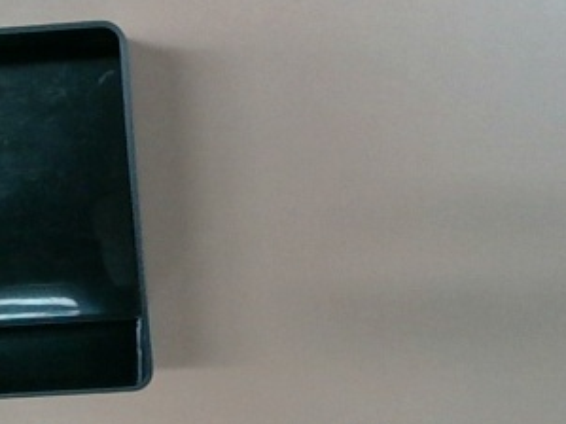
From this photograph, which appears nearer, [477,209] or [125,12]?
[125,12]

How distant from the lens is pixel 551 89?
1.864 ft

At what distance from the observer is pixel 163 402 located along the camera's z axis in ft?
1.937

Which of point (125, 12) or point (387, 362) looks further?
point (387, 362)

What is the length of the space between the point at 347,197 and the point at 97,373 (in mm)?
225

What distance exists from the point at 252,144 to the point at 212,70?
0.204 ft

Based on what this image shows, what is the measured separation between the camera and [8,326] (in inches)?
21.94

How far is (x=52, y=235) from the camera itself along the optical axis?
54.4 centimetres

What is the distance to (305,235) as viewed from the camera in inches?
22.47

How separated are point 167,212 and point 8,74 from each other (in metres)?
0.156

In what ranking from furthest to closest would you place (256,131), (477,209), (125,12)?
(477,209) → (256,131) → (125,12)

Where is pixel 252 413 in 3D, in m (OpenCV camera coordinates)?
(-0.026, 0.163, 0.602)

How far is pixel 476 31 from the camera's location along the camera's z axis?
55.0 cm

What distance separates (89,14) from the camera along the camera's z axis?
0.509 metres

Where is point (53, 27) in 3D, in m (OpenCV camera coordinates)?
(-0.135, -0.109, 0.414)

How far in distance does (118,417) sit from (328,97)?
0.304m

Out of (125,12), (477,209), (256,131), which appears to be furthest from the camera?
(477,209)

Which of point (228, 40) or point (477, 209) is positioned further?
point (477, 209)

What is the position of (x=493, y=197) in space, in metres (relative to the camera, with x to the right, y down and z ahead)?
(0.157, -0.012, 0.583)

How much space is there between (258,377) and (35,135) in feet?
0.850

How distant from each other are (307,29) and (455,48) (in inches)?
4.30

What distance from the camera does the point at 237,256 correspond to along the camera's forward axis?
568 millimetres

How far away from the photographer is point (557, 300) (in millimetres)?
610
